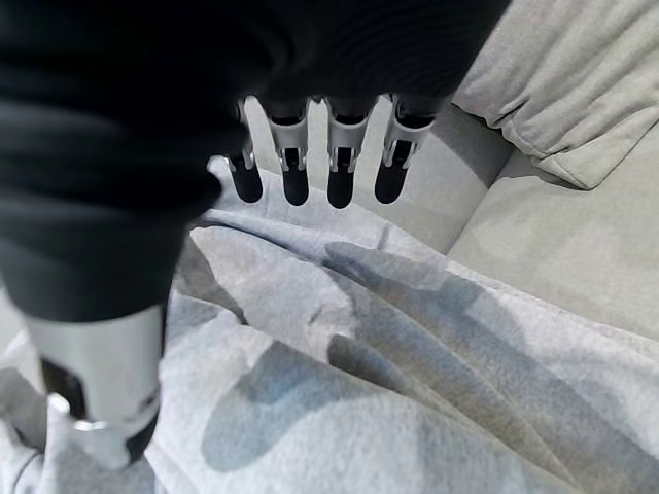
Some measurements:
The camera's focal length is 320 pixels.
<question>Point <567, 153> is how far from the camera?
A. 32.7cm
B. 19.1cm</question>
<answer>A. 32.7cm</answer>
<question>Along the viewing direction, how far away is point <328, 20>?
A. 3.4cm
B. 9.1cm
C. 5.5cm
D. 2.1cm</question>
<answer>C. 5.5cm</answer>
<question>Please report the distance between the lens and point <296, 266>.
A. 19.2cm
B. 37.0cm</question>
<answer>A. 19.2cm</answer>
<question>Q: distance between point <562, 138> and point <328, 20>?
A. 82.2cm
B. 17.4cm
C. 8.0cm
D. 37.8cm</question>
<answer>D. 37.8cm</answer>
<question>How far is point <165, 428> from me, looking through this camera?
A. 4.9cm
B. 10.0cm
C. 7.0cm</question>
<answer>B. 10.0cm</answer>
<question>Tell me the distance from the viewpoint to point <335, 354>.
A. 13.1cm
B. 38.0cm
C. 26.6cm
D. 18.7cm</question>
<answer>A. 13.1cm</answer>
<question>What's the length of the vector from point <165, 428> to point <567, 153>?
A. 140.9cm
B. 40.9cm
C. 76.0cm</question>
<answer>B. 40.9cm</answer>
